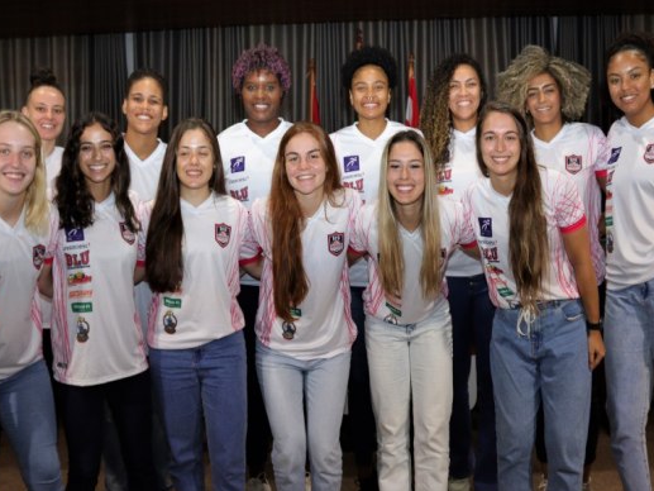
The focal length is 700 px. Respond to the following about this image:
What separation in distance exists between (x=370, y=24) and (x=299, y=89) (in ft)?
2.64

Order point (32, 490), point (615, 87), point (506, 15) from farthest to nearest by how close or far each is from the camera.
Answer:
1. point (506, 15)
2. point (615, 87)
3. point (32, 490)

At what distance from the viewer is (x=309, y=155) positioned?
2614 millimetres

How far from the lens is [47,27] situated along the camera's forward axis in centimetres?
584

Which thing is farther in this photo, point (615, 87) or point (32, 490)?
point (615, 87)

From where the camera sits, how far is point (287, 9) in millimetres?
5450

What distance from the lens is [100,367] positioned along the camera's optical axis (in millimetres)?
2396

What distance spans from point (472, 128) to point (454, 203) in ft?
1.97

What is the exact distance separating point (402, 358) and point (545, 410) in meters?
0.54

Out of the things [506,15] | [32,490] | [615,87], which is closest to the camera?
[32,490]

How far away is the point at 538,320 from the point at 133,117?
1.91 m

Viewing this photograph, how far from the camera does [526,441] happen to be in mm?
2507

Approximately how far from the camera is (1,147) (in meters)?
2.20

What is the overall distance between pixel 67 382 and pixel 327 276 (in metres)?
0.98

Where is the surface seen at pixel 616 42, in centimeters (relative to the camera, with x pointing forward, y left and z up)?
(282, -116, 81)

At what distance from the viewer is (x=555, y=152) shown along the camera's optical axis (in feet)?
9.88

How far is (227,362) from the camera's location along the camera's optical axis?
257 centimetres

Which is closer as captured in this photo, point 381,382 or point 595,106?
point 381,382

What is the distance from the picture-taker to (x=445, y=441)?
2.63 meters

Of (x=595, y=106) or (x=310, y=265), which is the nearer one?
(x=310, y=265)

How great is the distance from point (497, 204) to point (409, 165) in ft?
1.15

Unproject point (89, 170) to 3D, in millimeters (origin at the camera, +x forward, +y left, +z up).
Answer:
(2519, 852, 269)

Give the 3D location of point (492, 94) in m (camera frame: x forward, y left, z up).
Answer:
(6.17, -1.46, 1.33)
